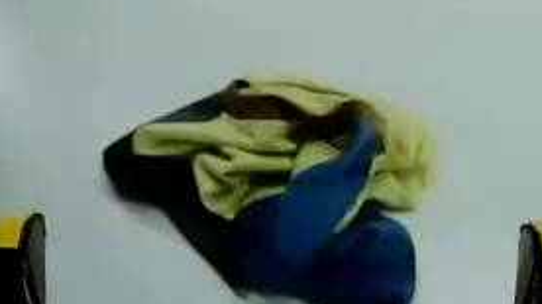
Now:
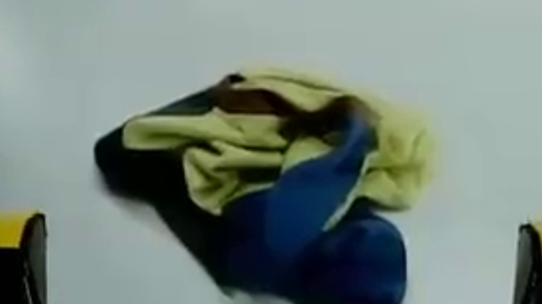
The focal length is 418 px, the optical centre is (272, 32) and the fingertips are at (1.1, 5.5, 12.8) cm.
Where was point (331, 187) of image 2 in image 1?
[341, 190]
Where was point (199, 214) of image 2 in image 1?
[210, 219]
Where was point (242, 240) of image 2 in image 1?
[255, 243]
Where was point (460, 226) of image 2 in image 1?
[464, 228]
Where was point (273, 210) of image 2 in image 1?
[285, 214]
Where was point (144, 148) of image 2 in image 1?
[153, 154]
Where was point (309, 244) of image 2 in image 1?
[320, 246]
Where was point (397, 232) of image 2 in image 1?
[406, 233]
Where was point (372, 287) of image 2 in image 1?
[382, 287]
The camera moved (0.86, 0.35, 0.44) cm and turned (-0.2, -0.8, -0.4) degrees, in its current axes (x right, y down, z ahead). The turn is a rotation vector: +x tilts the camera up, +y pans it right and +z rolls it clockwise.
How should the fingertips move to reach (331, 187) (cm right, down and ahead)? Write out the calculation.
Match in image 1: (341, 190)
Lens distortion: small
Corrected for the turn = (341, 190) rotated by (0.2, 0.8, 0.4) degrees = (346, 189)
Disparity in x = 346 - 331 = 15 px
Pixels from centre = 346 - 272 = 74 px
Depth = (focal length * move right - pixels from centre * move ahead) / disparity = (418 * 0.86 - 74 * 0.44) / 15 = (359.48 - 32.56) / 15 = 326.92 / 15 = 21.8 cm
Right of the camera: about 3.3 cm
Down from the camera: about 8.5 cm
From the fingertips = (right, down, depth) - fingertips = (3.3, 8.5, 21.8) - (1.1, 5.5, 12.8) = (2.2, 3.0, 9.0) cm
If I closed now, would that point be between the fingertips? no
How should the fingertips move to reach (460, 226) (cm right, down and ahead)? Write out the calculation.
Match in image 1: (464, 228)
Lens distortion: too large to triangulate
Depth by eye: about 21.6 cm
Right of the camera: about 11.4 cm
Down from the camera: about 11.8 cm
From the fingertips = (right, down, depth) - fingertips = (11.4, 11.8, 21.6) - (1.1, 5.5, 12.8) = (10.3, 6.3, 8.8) cm
If I closed now, would that point be between the fingertips? no
